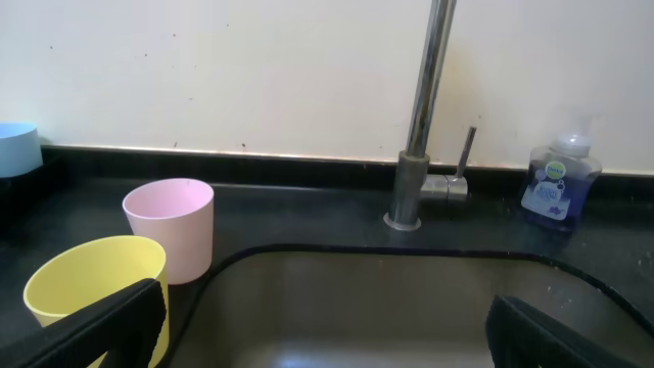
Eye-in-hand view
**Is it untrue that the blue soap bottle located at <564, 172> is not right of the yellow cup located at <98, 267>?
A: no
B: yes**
B

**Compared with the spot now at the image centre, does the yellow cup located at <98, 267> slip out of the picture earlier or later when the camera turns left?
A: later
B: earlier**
A

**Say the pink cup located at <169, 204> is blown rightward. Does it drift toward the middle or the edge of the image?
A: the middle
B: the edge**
A

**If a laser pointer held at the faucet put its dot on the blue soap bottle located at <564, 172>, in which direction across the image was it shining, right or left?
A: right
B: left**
A

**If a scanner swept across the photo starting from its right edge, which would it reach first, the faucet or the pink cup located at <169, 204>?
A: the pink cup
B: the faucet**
B

